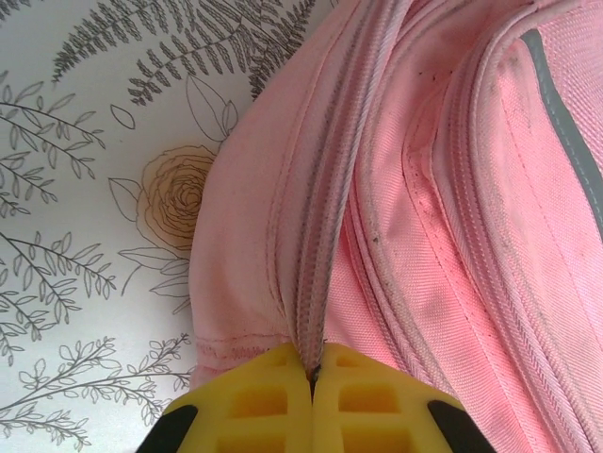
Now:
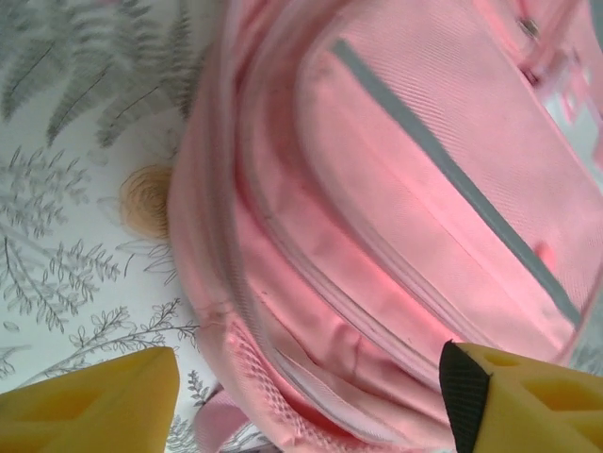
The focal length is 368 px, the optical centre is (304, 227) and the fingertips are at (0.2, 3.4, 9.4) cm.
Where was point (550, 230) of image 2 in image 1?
out of view
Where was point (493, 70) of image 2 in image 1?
out of view
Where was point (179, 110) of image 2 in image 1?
[248, 79]
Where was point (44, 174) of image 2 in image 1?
[37, 123]
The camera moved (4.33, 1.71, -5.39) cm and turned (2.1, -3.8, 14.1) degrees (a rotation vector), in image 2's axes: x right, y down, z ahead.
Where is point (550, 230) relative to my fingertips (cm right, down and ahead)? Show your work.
In image 1: out of view, so can't triangulate
Depth by eye: about 21.8 cm
Right of the camera: about 14.8 cm
Down from the camera: about 0.2 cm
Offset = (right, down, depth) - fingertips = (14.8, 0.2, 21.8) - (0.2, 3.4, 9.4) = (14.6, -3.2, 12.4) cm
Between the fingers? no
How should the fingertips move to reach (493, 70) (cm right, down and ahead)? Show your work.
In image 1: out of view, so can't triangulate
Depth by eye: about 21.4 cm
Right of the camera = (x - centre x) * depth / focal length = (493 - 304) * 21.4 / 368 = 11.0 cm
Down from the camera = (y - centre y) * depth / focal length = (70 - 227) * 21.4 / 368 = -9.1 cm
Offset = (right, down, depth) - fingertips = (11.0, -9.1, 21.4) - (0.2, 3.4, 9.4) = (10.8, -12.5, 12.0) cm
Between the fingers? no
